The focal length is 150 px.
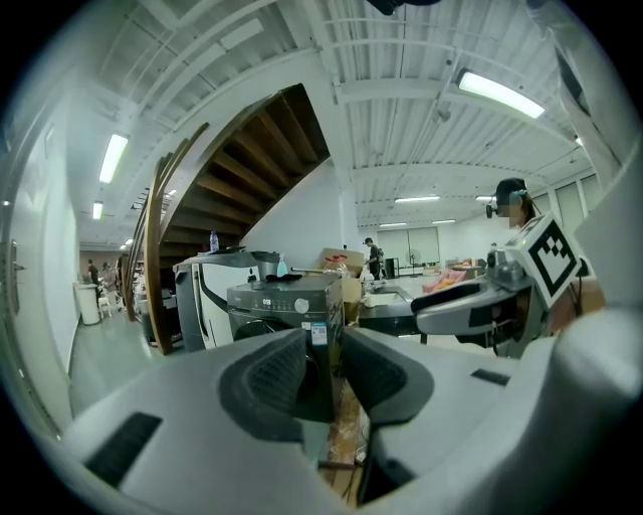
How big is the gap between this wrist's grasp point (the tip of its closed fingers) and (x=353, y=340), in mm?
22

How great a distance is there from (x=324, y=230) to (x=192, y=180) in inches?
65.70

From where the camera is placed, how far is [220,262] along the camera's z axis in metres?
0.987

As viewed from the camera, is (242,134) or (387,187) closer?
(242,134)

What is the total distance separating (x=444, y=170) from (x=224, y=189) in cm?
370.7

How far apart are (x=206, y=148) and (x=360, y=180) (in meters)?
2.626

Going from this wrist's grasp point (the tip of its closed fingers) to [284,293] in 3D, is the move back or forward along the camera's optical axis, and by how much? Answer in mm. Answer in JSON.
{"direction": "forward", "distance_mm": 550}

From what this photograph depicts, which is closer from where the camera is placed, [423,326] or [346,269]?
[423,326]

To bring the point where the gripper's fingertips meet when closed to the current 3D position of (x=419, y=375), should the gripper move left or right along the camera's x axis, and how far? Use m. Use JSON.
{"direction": "right", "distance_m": 0.028}

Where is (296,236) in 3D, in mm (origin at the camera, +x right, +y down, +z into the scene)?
(-372, -267, 2201)

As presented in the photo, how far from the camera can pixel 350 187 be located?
2719mm

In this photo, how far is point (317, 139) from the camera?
68.40 inches

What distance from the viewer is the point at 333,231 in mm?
2128

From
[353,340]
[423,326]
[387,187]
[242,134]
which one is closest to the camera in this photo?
[353,340]

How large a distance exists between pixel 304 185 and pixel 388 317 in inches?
80.31

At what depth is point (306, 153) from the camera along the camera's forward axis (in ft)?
6.006

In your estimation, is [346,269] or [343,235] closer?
[346,269]

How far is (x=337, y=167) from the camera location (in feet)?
6.955

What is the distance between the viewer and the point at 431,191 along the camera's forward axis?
11.452 ft

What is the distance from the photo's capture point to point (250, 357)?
6.3cm

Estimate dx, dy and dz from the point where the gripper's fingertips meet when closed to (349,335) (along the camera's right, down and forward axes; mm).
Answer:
(11, 3, -13)

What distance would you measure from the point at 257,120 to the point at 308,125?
689mm

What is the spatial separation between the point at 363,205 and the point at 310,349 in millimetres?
4378

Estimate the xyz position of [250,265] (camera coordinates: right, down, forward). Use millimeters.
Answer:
(-616, 88, 1231)

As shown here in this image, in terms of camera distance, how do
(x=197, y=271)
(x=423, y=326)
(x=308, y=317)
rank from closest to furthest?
1. (x=423, y=326)
2. (x=308, y=317)
3. (x=197, y=271)

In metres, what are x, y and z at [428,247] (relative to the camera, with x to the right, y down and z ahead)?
(4.264, -0.279, 5.328)

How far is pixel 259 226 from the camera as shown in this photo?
2292mm
